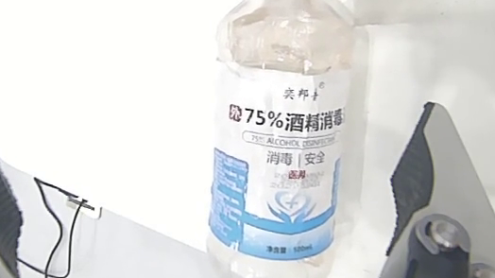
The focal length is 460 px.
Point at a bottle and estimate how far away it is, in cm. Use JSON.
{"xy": [284, 43], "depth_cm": 19.7}
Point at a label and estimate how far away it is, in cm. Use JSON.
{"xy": [281, 127], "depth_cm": 20.2}
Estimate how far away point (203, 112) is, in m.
0.285
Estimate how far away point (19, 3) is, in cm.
33.0
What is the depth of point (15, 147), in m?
0.361
